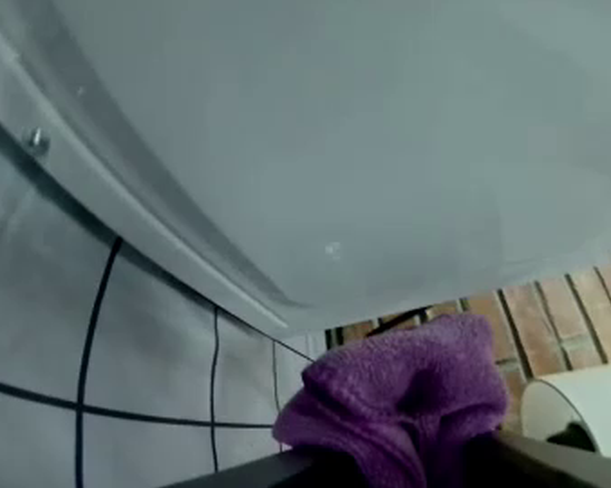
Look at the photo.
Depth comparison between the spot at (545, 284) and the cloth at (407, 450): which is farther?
the spot at (545, 284)

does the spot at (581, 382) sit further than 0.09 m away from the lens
yes

